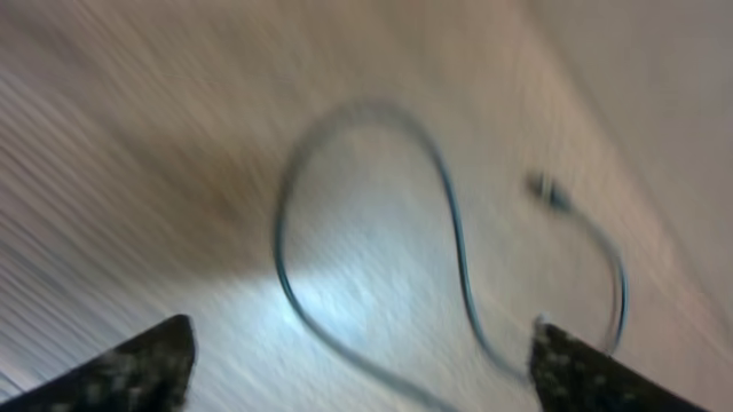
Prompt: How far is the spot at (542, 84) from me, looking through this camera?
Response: 0.282m from the camera.

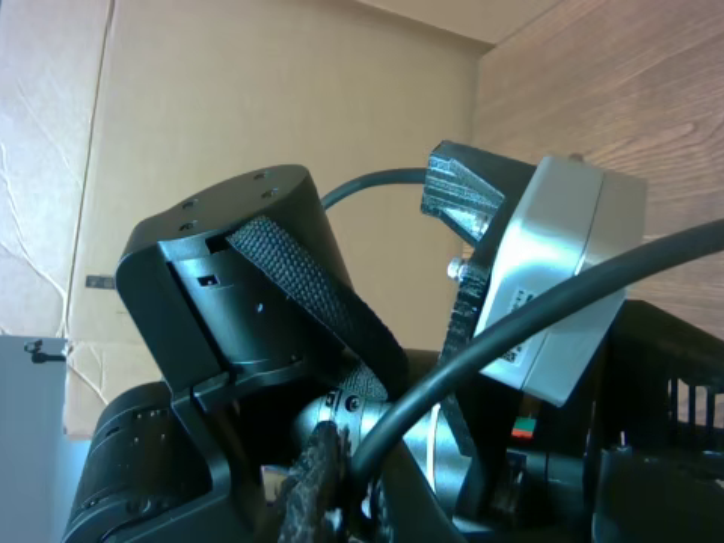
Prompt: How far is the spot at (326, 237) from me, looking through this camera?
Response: 0.160m from the camera.

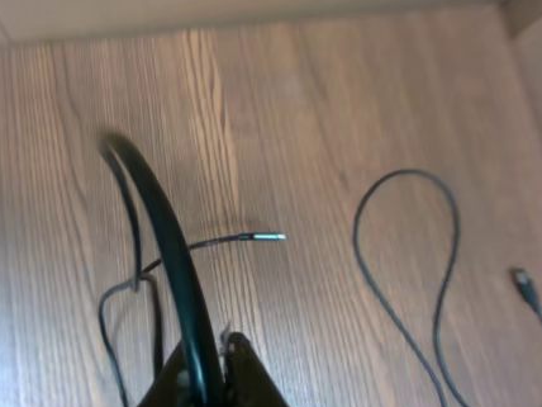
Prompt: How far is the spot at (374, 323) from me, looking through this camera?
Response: 0.455m from the camera.

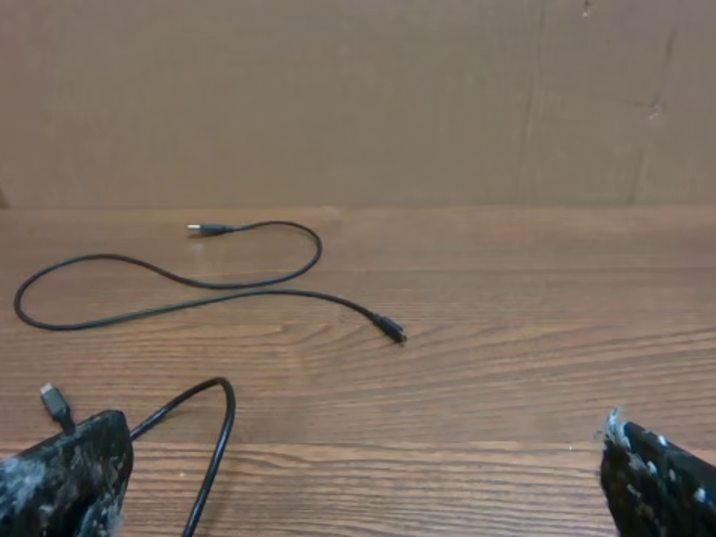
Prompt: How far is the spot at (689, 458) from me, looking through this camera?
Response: 0.074m from the camera.

